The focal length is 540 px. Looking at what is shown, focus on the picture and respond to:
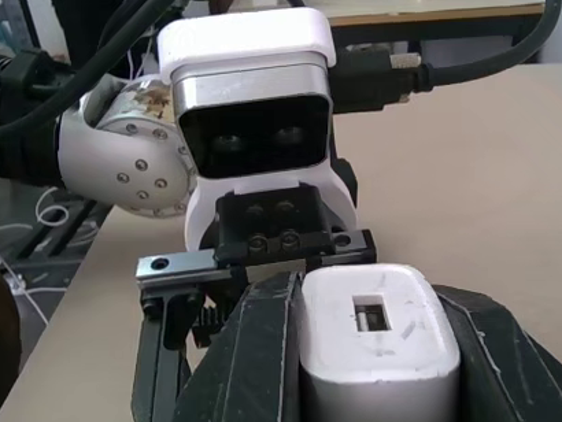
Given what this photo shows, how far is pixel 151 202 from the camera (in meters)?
0.274

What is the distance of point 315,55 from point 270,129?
0.026 metres

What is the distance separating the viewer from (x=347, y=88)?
0.169 meters

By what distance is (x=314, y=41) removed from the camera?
0.146 meters

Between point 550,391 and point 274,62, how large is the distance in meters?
0.111

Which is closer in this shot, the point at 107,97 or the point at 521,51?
the point at 521,51

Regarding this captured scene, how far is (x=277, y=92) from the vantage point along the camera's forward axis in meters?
0.148

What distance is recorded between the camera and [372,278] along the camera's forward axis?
0.090 metres

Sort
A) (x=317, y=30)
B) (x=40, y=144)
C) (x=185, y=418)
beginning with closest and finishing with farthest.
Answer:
(x=185, y=418) < (x=317, y=30) < (x=40, y=144)

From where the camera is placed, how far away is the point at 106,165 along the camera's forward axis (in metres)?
0.263

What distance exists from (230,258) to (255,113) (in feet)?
0.147

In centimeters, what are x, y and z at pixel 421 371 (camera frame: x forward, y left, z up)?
(6.7, -1.8, -2.1)

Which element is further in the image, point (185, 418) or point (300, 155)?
point (300, 155)

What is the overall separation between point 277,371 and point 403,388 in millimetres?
16

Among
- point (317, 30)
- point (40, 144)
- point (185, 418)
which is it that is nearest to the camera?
point (185, 418)

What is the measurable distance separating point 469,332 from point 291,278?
3.1cm

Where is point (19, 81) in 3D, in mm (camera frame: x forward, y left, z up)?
(248, 114, 56)

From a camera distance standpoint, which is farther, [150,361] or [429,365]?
[150,361]

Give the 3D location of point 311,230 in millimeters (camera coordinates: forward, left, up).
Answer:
(172, -10, -6)

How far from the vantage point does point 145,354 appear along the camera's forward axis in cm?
16.1

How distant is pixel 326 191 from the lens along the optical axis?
0.199 metres

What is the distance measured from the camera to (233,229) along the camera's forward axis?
17.5cm

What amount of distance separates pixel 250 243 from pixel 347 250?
0.030m
